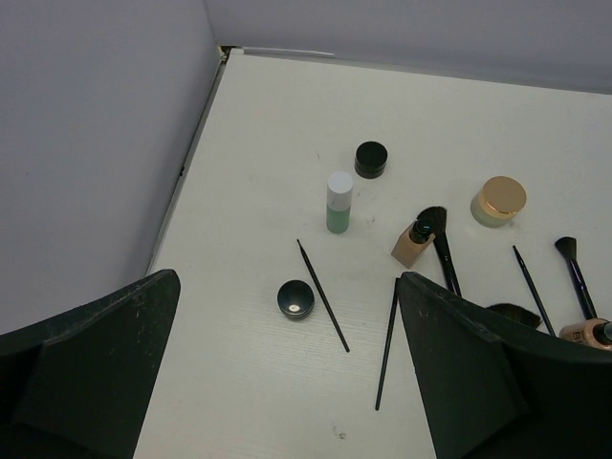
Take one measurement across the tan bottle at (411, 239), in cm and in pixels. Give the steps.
Actual size ≈ 3.1 cm
Edges: (403, 232), (424, 249)
Apparent size = √((424 - 403)² + (249 - 232)²) = 27 px
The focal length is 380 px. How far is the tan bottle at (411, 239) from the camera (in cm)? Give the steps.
Distance from the camera = focal length × actual size / apparent size = 380 × 3.1 / 27 = 43.6 cm
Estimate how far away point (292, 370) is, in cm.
45.3
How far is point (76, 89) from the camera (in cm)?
38.0
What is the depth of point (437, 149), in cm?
56.3
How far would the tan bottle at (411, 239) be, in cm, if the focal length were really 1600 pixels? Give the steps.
Distance from the camera = focal length × actual size / apparent size = 1600 × 3.1 / 27 = 183.7 cm
